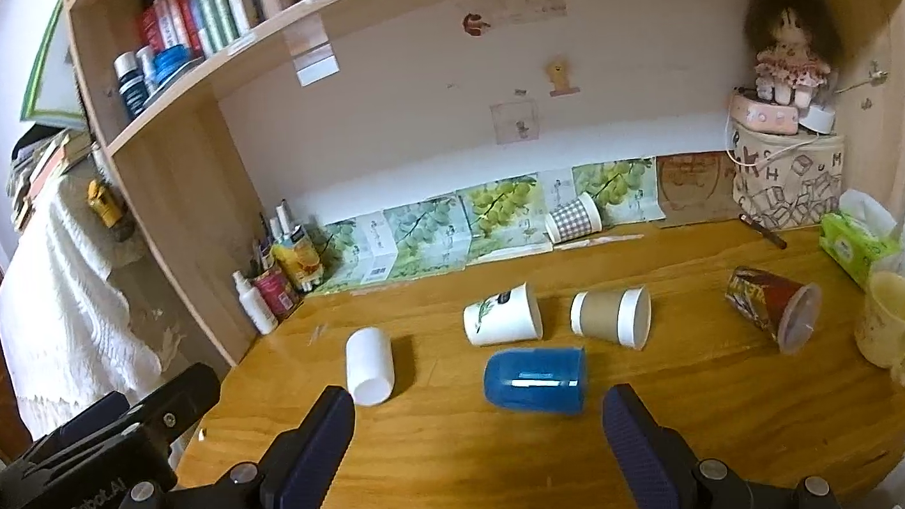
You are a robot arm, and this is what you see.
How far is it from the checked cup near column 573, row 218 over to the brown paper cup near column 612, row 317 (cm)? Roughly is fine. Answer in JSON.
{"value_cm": 25}
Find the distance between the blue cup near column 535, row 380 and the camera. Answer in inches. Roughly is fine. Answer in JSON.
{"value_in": 15}
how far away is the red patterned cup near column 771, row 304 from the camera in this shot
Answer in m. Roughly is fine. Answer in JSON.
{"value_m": 0.35}
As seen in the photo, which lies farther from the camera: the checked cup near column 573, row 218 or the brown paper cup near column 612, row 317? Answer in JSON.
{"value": "checked cup"}
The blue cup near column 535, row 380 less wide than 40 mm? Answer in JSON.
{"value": false}
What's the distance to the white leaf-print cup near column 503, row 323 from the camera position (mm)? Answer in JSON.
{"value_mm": 467}
